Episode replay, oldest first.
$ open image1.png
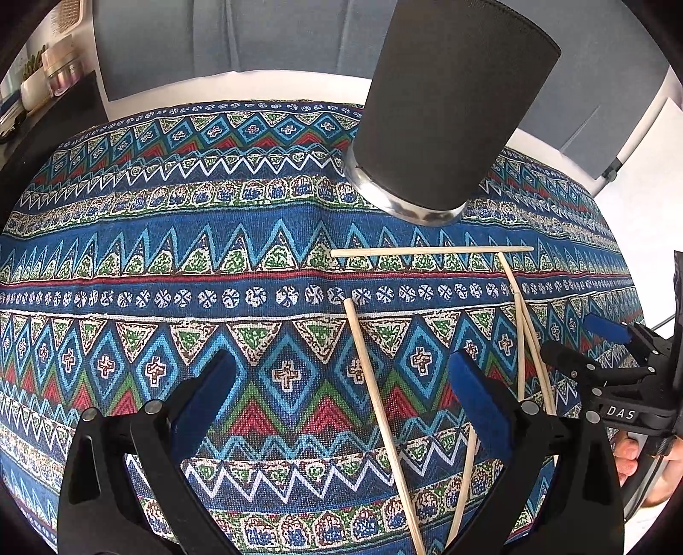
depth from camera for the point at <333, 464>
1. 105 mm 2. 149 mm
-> 1
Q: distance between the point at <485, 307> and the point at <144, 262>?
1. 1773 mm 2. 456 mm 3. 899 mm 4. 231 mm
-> 4
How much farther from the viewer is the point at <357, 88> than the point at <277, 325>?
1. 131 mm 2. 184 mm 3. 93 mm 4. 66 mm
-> 2
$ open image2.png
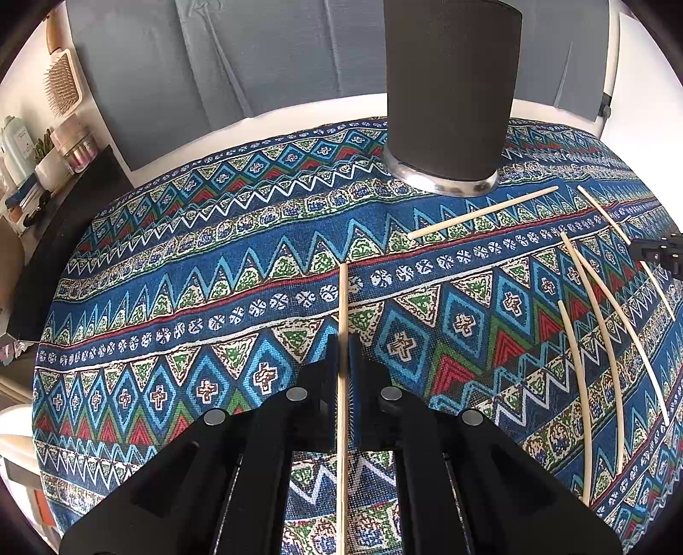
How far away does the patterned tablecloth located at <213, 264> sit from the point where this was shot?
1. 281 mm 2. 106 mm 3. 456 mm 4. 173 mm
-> 4
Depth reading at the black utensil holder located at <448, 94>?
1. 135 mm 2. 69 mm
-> 1
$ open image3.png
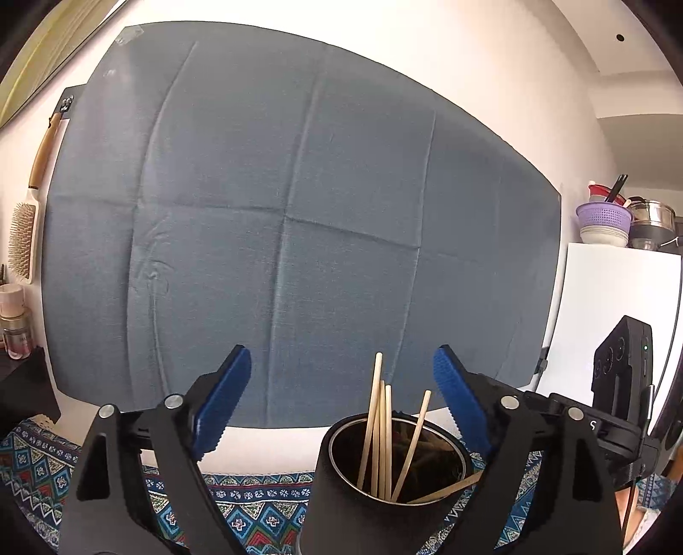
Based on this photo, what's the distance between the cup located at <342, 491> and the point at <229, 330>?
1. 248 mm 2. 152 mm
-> 1
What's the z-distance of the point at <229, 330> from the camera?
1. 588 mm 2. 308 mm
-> 2
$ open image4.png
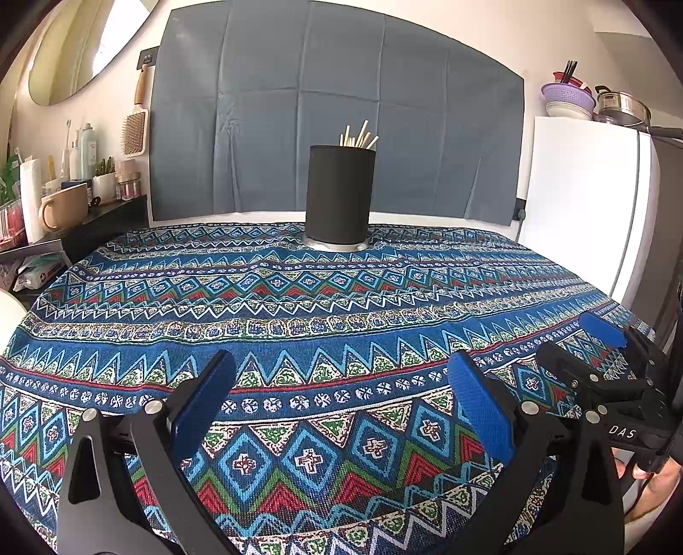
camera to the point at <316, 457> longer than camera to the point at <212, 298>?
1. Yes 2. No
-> 2
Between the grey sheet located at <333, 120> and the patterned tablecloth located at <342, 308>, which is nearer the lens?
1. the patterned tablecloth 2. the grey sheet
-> 1
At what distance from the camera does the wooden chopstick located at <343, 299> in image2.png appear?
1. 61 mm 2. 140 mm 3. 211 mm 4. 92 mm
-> 2
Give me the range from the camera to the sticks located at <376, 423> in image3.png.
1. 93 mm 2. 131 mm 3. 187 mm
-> 3
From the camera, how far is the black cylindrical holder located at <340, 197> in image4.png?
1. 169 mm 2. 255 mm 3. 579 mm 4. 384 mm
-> 4
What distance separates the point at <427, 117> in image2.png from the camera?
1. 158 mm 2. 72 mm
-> 1
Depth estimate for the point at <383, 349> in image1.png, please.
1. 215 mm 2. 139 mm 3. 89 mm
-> 2
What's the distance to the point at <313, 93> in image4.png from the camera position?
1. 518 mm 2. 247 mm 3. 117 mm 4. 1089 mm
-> 1
